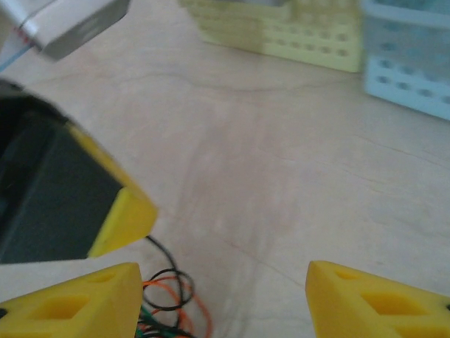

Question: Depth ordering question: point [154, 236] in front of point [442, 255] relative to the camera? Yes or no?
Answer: no

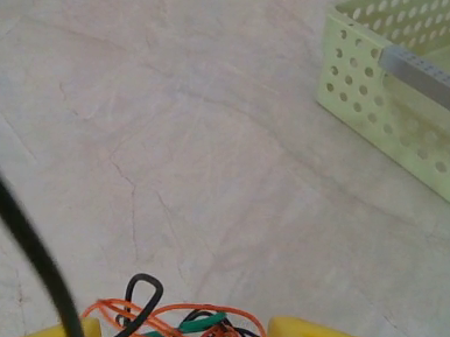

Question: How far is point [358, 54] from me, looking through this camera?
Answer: about 0.326 m

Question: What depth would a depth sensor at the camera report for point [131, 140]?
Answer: about 0.337 m

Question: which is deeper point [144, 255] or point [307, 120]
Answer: point [307, 120]

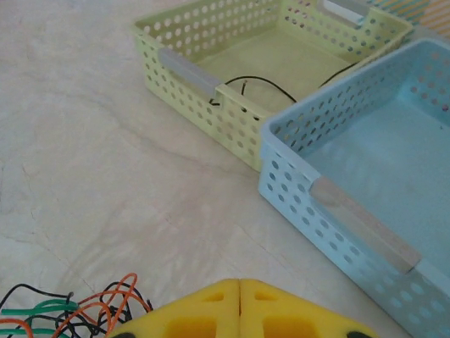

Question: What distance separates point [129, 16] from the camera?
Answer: about 0.539 m

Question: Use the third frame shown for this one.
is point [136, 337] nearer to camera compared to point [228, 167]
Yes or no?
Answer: yes

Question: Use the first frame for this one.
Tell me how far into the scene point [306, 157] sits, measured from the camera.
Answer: about 0.230 m

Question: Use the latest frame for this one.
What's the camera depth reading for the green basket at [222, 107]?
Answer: about 0.317 m

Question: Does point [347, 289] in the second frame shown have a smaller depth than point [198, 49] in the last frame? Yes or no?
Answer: yes

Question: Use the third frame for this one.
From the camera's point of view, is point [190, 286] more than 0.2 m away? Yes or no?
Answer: yes

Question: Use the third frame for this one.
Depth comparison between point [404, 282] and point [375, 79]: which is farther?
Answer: point [375, 79]

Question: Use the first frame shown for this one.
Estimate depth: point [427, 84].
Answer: about 0.193 m

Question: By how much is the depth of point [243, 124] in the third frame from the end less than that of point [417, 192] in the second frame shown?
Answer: 0.060 m

